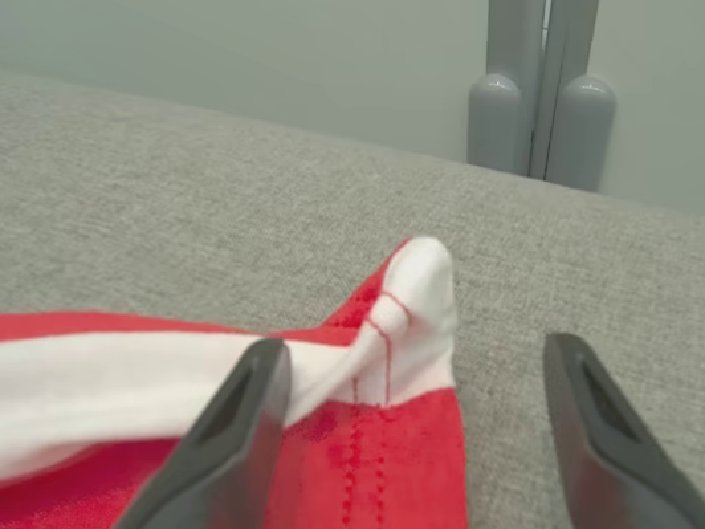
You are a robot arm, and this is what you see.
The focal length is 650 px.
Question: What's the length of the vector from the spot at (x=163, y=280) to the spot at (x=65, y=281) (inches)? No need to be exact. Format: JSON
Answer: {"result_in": 1}

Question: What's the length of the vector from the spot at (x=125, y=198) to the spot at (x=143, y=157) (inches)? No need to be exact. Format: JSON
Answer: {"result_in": 1}

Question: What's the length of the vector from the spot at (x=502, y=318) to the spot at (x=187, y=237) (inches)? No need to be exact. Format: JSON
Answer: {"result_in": 4}

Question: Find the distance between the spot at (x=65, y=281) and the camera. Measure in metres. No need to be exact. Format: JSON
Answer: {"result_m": 0.17}

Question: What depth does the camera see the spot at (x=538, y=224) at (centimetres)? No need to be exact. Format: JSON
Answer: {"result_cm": 18}

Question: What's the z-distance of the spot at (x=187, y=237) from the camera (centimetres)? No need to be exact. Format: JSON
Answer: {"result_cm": 18}

